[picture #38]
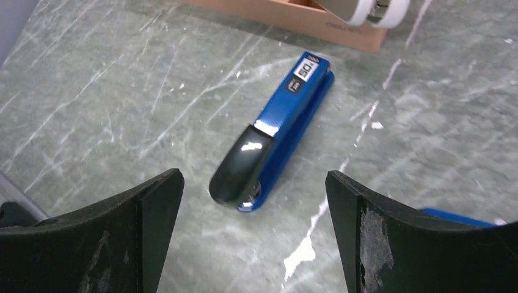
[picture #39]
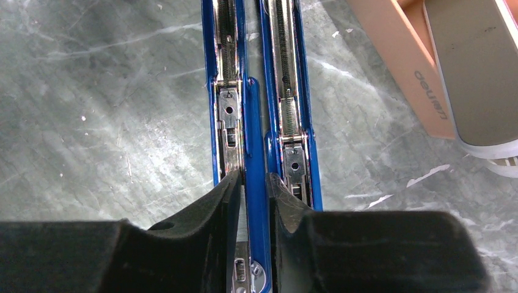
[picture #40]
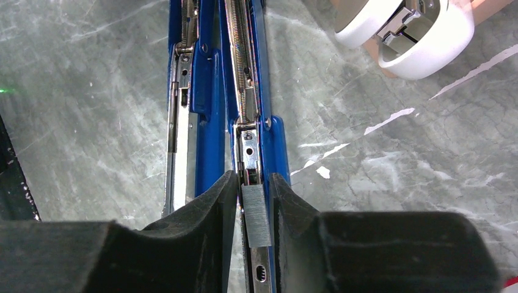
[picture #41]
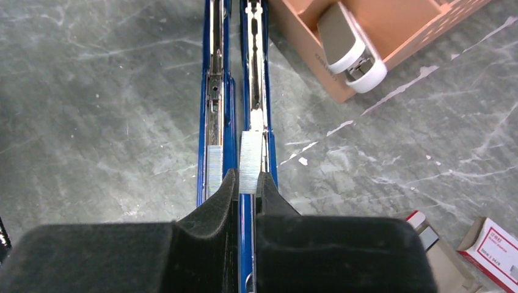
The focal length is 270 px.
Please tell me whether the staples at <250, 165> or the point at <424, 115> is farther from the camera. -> The point at <424, 115>
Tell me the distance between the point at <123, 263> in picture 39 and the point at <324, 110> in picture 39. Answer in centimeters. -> 15.6cm
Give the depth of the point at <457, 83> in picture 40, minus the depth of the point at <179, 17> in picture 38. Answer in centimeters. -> -16.9cm
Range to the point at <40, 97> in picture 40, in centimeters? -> 24.7cm
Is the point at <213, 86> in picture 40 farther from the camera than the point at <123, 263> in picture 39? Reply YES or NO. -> YES
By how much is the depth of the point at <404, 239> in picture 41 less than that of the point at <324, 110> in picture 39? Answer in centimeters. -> 14.1cm
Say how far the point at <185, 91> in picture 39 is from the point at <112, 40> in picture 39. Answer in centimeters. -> 6.0cm
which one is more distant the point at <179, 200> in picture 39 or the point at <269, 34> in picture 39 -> The point at <179, 200> in picture 39
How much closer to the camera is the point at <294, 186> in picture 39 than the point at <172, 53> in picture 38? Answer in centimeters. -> 15.3cm
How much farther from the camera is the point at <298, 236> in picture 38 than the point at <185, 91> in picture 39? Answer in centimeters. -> 5.2cm
